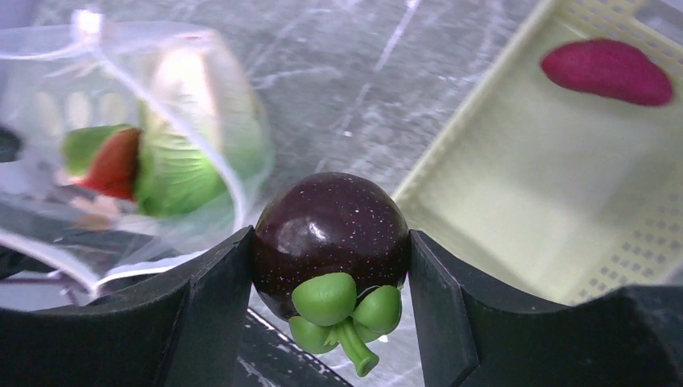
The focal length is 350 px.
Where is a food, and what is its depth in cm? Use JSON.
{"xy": [330, 249], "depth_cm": 11.3}
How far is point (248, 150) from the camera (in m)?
0.241
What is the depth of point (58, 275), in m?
0.514
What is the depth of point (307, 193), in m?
0.124
